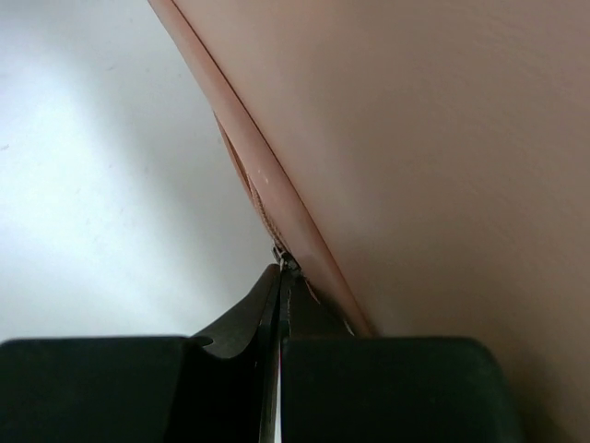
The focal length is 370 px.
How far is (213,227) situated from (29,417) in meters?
0.222

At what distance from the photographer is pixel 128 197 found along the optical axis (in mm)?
257

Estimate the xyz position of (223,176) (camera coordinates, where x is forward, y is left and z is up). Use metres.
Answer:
(0.256, 0.051, 0.033)

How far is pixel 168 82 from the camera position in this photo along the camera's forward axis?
0.276 metres

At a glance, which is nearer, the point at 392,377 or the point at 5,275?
the point at 392,377

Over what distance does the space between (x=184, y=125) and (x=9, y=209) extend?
14.0 cm

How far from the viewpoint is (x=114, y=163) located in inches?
10.37

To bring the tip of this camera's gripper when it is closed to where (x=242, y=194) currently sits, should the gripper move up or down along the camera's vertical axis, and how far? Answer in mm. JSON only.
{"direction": "up", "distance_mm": 40}

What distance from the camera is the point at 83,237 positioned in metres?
0.252

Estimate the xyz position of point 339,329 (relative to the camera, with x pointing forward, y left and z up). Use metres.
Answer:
(0.083, -0.010, -0.024)

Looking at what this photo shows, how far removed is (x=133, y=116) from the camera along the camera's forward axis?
10.68 inches

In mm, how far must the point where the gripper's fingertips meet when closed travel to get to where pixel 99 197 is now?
179

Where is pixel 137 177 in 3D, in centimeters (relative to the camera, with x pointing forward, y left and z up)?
(26.0, 11.4, 3.3)

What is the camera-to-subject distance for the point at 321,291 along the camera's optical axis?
0.113 meters

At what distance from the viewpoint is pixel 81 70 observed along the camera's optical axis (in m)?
0.283

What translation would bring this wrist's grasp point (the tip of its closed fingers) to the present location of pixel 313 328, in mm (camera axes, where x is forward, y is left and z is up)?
(-66, -9, -4)

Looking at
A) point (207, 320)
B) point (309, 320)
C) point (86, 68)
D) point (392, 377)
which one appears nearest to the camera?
point (392, 377)

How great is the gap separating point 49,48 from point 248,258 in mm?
239

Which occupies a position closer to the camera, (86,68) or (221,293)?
(221,293)

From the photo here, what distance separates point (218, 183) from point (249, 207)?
0.028 metres

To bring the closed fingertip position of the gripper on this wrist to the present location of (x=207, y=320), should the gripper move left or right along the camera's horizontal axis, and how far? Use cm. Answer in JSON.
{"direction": "left", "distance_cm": 5.2}

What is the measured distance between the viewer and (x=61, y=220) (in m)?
0.256

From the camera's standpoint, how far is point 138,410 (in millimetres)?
30

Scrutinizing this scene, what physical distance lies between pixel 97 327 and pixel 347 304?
20.1 cm

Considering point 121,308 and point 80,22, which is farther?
point 80,22

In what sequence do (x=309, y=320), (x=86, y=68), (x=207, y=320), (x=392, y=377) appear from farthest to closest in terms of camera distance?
(x=86, y=68), (x=207, y=320), (x=309, y=320), (x=392, y=377)

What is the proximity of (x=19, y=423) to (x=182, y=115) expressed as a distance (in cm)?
26.6
